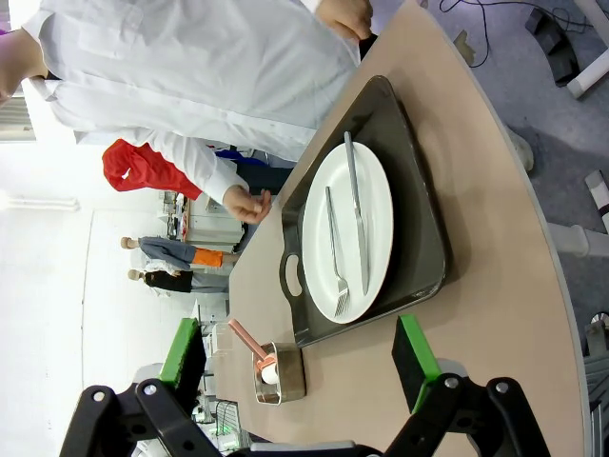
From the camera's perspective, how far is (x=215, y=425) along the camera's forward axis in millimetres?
2394

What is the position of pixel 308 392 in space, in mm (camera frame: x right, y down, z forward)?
(7, 296, 603)

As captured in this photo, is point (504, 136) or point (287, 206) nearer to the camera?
point (504, 136)

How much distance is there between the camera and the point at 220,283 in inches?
196.49

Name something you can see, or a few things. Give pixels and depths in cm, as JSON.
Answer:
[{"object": "table", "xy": [496, 314], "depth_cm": 26.9}, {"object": "tray", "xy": [418, 239], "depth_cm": 37.1}]

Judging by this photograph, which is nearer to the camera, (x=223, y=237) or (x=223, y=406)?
(x=223, y=406)

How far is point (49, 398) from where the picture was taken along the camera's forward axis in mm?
3684

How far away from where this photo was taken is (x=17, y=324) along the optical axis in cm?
380.4

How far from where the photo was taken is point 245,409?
3.324 ft

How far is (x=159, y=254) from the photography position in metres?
3.894

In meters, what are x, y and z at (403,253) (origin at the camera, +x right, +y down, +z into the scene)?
(0.115, 0.022, 0.391)

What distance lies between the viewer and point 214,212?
14.923ft

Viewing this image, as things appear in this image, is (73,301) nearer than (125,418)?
No

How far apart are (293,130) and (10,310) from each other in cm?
563.1

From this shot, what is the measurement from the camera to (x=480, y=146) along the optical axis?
0.977ft

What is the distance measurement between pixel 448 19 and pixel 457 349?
64.05 inches

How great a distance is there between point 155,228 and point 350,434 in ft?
19.279

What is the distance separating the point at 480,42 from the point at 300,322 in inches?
52.72
